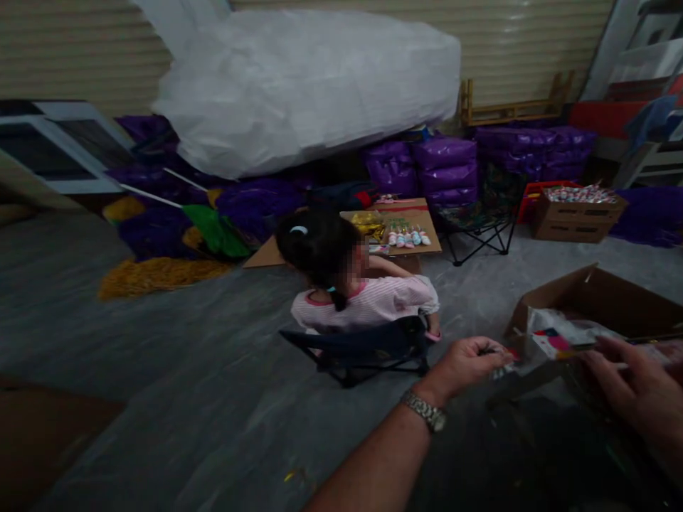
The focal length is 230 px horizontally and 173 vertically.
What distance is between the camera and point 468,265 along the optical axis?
4.089ft

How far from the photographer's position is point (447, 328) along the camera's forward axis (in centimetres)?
91.9

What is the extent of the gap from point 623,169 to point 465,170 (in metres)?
1.280

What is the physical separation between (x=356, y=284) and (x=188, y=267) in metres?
1.616

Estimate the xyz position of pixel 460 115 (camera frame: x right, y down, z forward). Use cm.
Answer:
(118.6, -194.5, 210.4)

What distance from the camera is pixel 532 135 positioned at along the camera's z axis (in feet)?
4.040

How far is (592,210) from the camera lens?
3.075 ft

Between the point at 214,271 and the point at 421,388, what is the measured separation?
74.30 inches

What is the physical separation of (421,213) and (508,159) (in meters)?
1.110

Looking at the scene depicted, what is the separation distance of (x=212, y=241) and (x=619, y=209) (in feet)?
7.869

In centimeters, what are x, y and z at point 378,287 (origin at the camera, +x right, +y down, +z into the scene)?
(8.6, 9.8, 53.1)

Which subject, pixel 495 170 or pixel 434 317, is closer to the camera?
pixel 434 317

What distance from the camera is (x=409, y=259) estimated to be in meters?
0.834

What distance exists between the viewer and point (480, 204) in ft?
4.029

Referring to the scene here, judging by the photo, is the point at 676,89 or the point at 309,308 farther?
the point at 676,89

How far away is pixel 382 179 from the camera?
1.543 m

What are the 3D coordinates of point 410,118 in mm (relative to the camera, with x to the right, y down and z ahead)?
(429, -1178, 1409)

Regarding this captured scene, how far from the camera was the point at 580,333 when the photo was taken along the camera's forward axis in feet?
1.390

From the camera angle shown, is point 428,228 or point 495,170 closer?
point 428,228

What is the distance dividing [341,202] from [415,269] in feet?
1.651

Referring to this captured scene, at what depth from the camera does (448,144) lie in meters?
1.255
